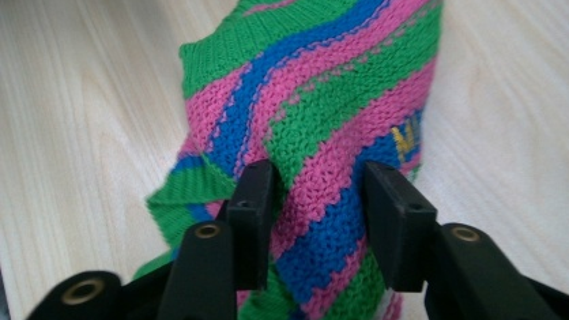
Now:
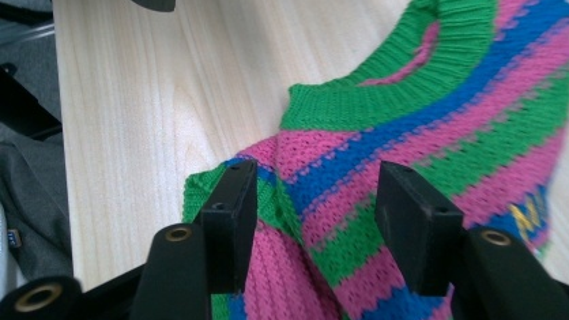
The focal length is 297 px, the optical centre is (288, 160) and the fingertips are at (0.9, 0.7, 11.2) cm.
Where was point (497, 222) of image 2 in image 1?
[381, 144]
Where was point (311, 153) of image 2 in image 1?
[214, 110]
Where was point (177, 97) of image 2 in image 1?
[85, 87]
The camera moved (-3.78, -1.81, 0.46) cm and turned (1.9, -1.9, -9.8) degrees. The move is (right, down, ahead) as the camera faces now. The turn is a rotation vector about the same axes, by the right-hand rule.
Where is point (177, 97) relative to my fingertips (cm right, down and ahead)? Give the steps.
Same point in image 1: (85, 87)
Lens distortion: small
Corrected for the turn = (85, 87) rotated by (-1.9, 1.9, 9.8) degrees = (115, 67)
Parallax in x = 115 - 177 = -62 px
Pixels from centre = 115 - 288 = -173 px
Depth = (focal length · move right - pixels from centre · move ahead) / parallax = (297 · (-3.78) - (-173) · 0.46) / (-62) = (-1122.66 - (-79.58)) / (-62) = -1043.08 / (-62) = 16.8 cm
Right of the camera = (x - centre x) · depth / focal length = (177 - 288) · 16.8 / 297 = -6.3 cm
Down from the camera = (y - centre y) · depth / focal length = (97 - 160) · 16.8 / 297 = -3.6 cm
Offset = (right, down, depth) - fingertips = (-6.3, -3.6, 16.8) - (0.9, 0.7, 11.2) = (-7.2, -4.3, 5.6) cm
If I closed now, would that point be between the fingertips? no
